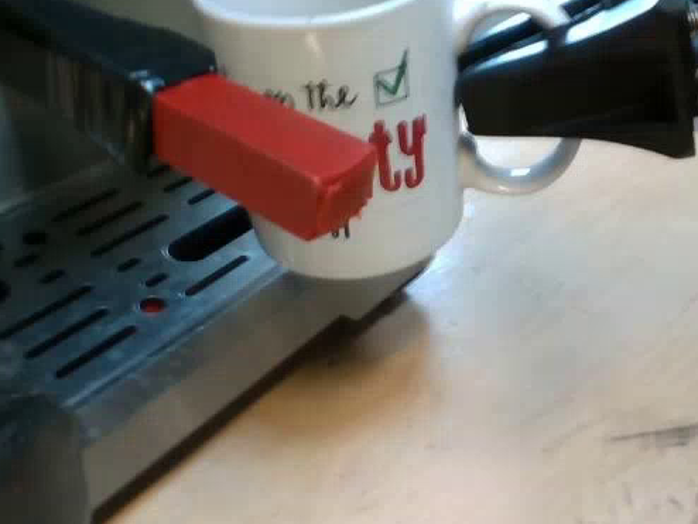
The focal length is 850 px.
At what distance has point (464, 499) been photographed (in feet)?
1.118

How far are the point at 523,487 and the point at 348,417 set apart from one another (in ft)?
0.262

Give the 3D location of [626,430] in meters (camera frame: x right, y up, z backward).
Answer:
(0.124, -0.075, -0.378)

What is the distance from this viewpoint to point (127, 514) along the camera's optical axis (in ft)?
1.064

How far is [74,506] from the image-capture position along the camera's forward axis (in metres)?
0.116

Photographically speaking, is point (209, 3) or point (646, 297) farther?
point (646, 297)

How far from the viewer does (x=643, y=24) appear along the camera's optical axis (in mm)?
241

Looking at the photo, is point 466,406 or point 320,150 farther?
point 466,406

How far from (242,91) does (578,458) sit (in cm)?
24.7

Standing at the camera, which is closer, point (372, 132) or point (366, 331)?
point (372, 132)

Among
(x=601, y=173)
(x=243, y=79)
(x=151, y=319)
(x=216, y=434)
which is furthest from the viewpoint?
(x=601, y=173)

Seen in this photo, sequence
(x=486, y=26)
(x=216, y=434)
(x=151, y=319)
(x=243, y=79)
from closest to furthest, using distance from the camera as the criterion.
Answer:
(x=243, y=79) → (x=486, y=26) → (x=151, y=319) → (x=216, y=434)

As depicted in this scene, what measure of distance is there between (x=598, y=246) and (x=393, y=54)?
0.290m

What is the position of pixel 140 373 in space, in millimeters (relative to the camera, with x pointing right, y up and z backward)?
(-73, -39, -307)

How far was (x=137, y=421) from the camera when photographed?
0.989ft

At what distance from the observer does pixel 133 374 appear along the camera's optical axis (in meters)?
0.306

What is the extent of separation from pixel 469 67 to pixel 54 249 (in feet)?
0.617

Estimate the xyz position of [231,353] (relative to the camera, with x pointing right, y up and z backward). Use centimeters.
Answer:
(-4.6, -3.6, -33.5)

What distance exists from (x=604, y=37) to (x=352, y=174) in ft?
0.403

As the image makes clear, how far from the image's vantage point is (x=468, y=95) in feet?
0.898

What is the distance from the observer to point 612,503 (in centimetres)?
34.4

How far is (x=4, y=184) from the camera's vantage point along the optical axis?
368 millimetres

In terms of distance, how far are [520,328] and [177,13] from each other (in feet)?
0.731
